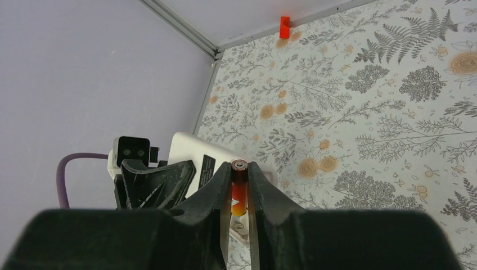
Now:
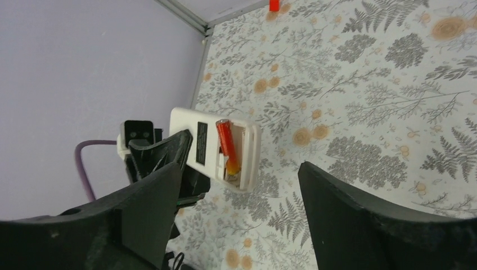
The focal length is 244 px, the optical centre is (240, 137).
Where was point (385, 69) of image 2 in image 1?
[399, 101]
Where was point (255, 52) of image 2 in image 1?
[263, 77]
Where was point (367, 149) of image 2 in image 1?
[379, 187]
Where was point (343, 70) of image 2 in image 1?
[354, 100]
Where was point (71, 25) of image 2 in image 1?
[82, 41]
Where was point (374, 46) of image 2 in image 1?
[388, 78]
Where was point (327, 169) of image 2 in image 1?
[334, 205]
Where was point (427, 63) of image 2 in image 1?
[446, 98]
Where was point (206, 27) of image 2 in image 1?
[216, 51]
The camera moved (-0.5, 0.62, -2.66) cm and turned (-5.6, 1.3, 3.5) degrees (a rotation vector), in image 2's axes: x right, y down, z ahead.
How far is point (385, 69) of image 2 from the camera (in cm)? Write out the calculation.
Same point in image 1: (399, 101)
Lens distortion: small
With the camera's turn undone = (399, 101) rotated by (5.6, -1.3, -3.5) degrees = (391, 67)
Parallax in x = 391 - 385 = 6 px, too small to triangulate
Depth by eye: about 42.1 cm
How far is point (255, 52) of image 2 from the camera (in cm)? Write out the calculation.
Same point in image 1: (263, 77)
Lens distortion: small
With the camera's turn undone = (263, 77) rotated by (5.6, -1.3, -3.5) degrees = (253, 50)
Parallax in x = 253 - 255 = -2 px, too small to triangulate
Depth by eye: about 64.4 cm
